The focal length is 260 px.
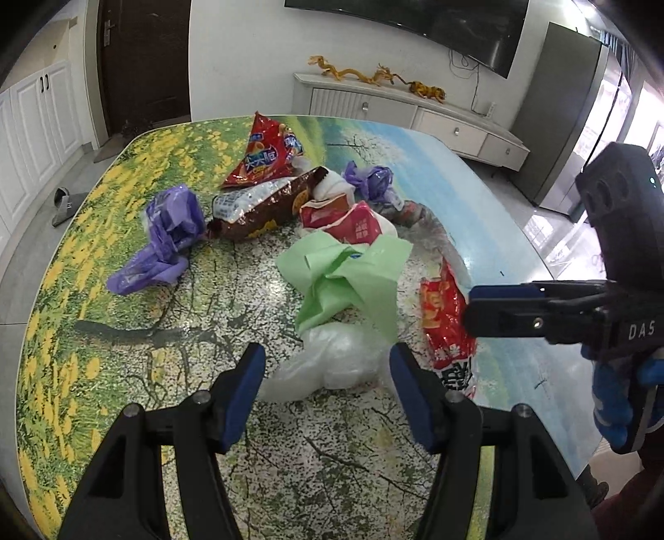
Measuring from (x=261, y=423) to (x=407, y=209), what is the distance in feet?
0.65

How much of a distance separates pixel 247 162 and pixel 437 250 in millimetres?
195

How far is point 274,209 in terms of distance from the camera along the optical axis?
180mm

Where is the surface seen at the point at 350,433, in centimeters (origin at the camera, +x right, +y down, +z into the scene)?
(1.2, 8.3, 12.0)

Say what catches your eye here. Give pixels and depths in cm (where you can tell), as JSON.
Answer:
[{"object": "table", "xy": [124, 332], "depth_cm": 12.8}, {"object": "white TV cabinet", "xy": [415, 111], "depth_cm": 110.9}, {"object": "dark door", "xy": [145, 62]}, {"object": "purple bag", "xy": [165, 241], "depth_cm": 15.0}, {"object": "red chip bag", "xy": [265, 153], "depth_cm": 21.1}, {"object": "slipper", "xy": [64, 204]}]

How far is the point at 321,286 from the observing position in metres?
0.14

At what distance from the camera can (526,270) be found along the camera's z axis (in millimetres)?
231

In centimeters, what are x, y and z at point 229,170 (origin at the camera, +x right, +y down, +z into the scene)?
(-10.9, -12.1, 24.8)

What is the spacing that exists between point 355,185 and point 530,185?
2.19 m

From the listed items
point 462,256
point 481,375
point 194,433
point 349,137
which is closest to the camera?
point 194,433

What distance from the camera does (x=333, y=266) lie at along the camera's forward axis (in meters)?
0.14

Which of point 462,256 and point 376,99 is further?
point 376,99

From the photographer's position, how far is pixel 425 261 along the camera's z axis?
0.21 metres

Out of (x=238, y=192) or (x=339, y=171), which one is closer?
(x=238, y=192)

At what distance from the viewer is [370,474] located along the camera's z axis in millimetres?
106

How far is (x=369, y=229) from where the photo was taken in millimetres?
181

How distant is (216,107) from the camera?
1.11 m

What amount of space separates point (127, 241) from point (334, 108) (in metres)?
1.19
